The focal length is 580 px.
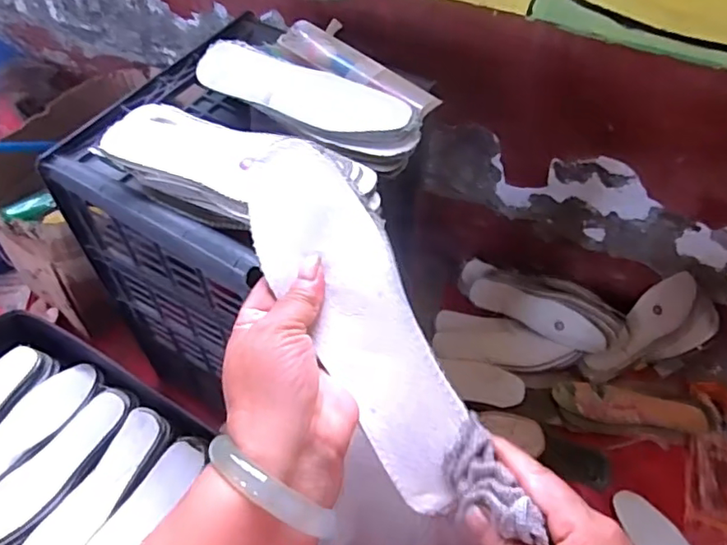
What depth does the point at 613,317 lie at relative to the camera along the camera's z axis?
2.949ft

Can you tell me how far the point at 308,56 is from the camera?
64.4 centimetres

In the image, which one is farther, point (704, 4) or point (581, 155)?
point (581, 155)

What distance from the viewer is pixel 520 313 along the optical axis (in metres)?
0.976

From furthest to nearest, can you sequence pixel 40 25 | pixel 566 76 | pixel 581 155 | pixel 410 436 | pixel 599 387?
1. pixel 40 25
2. pixel 599 387
3. pixel 581 155
4. pixel 566 76
5. pixel 410 436

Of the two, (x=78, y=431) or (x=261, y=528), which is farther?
(x=78, y=431)

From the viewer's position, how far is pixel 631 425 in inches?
35.08

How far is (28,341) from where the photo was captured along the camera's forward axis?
808 millimetres

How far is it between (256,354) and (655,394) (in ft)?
2.725

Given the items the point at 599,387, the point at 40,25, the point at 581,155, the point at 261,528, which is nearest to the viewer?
the point at 261,528

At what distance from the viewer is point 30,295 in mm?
1024

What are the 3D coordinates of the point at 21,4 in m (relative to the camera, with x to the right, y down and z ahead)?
(-0.631, -0.495, 1.057)

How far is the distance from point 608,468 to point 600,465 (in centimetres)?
1.8

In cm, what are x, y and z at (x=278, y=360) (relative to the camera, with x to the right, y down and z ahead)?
(-4.2, 4.3, 28.8)

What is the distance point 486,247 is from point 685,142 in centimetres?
37.2

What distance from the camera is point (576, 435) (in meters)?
0.885

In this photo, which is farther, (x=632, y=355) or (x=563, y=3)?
(x=632, y=355)

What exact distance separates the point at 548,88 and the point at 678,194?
0.754 ft

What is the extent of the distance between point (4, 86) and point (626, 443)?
48.13 inches

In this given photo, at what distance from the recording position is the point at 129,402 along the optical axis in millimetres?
778

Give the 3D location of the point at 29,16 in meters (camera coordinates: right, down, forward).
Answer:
(-0.627, -0.482, 1.075)

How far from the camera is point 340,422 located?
0.301 metres

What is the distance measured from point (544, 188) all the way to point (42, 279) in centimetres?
78.2
